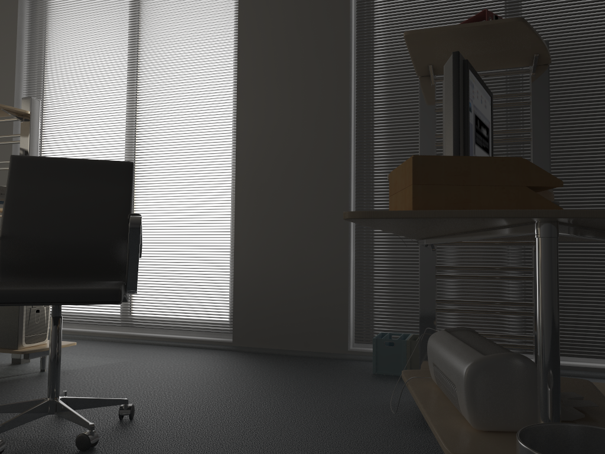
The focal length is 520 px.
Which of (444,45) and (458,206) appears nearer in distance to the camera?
(458,206)

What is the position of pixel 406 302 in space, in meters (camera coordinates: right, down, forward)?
(0.65, 0.47, 3.25)

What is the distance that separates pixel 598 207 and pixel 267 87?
2.17m

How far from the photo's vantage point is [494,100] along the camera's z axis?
3157 mm

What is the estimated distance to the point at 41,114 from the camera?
4.28 meters

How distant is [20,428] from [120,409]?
13.6 inches

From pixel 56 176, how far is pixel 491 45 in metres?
1.82

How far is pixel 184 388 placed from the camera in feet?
8.25

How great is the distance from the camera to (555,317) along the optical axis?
101 cm

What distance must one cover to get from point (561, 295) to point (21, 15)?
15.0 feet

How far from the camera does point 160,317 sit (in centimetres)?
379

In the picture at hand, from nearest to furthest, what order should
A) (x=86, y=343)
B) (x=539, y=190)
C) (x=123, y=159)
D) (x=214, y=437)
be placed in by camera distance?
(x=539, y=190) < (x=214, y=437) < (x=86, y=343) < (x=123, y=159)

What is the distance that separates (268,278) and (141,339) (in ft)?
3.53

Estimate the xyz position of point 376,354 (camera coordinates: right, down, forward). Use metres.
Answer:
(0.41, 0.70, 2.88)

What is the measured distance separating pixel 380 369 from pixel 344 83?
1795 mm

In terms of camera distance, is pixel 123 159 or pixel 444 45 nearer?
pixel 444 45

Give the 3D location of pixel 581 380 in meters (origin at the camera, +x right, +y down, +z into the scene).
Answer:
(0.84, 0.46, 1.57)

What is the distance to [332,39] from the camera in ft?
11.2

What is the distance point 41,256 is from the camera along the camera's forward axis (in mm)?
2063

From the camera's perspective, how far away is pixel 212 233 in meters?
3.84

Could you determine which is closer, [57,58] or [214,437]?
[214,437]

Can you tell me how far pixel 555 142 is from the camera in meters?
3.03

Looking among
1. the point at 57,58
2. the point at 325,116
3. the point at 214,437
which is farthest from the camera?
the point at 57,58
